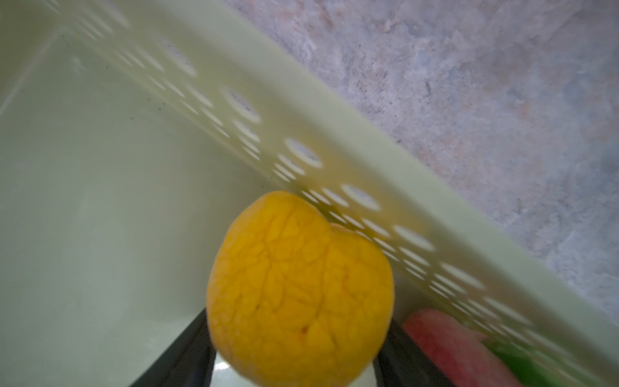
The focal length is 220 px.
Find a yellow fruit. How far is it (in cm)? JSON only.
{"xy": [314, 325], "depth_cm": 5.8}
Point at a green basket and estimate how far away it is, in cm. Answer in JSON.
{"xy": [162, 117], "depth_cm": 10.8}
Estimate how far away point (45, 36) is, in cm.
9.6
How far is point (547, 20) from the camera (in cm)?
13.5
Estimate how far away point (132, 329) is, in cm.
11.2
